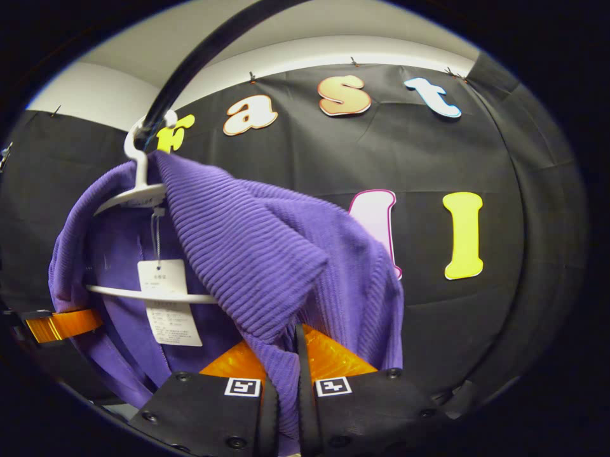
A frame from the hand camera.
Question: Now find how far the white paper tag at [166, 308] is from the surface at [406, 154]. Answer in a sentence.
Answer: The surface at [406, 154] and the white paper tag at [166, 308] sit about 66.8 cm from each other.

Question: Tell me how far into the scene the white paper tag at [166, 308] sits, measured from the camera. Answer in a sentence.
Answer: The distance from the camera to the white paper tag at [166, 308] is 12.4 cm.

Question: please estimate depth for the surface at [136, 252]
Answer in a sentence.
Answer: The depth of the surface at [136, 252] is 12.8 cm.

